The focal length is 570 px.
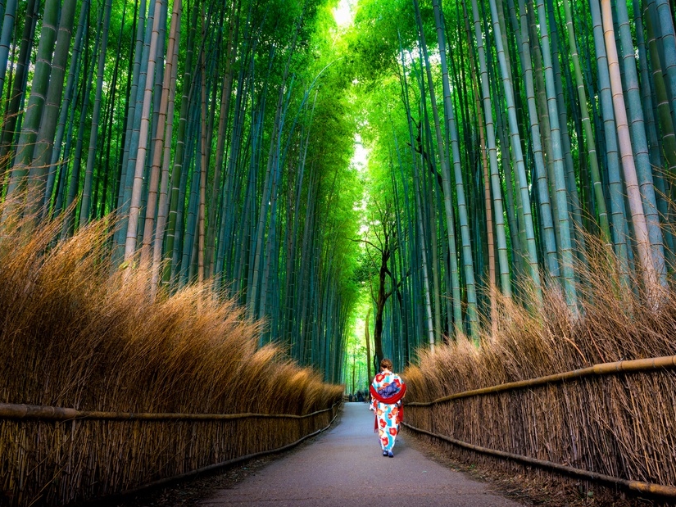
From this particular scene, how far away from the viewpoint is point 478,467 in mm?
4205

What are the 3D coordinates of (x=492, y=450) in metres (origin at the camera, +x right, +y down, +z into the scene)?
(1.06, 1.35, 3.91)

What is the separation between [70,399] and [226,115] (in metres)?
4.30

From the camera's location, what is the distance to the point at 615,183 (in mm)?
3768

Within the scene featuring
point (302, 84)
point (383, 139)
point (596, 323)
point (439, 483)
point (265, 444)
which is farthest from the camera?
point (383, 139)

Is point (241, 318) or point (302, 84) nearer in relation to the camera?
point (241, 318)

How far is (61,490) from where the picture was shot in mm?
2136

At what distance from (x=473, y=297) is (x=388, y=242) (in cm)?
1041

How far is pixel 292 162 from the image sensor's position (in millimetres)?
10305

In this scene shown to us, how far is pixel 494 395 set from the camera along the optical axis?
389cm

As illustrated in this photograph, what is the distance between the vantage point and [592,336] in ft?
8.24

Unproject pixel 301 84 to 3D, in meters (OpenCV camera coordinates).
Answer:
(-0.60, -2.78, 9.45)

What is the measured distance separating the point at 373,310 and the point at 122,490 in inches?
899

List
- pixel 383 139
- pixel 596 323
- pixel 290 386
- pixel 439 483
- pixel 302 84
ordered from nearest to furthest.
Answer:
pixel 596 323 → pixel 439 483 → pixel 290 386 → pixel 302 84 → pixel 383 139

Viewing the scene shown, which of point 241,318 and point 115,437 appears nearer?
point 115,437

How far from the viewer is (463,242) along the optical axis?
562cm

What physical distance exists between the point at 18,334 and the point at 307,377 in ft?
21.6

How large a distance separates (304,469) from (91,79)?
187 inches

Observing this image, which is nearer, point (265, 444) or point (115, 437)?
point (115, 437)

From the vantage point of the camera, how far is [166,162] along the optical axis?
4.43 m

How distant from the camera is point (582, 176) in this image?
6.29 meters

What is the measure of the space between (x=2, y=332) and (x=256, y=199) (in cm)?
693

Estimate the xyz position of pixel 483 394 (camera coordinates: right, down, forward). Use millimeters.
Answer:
(1064, 1032, 4175)
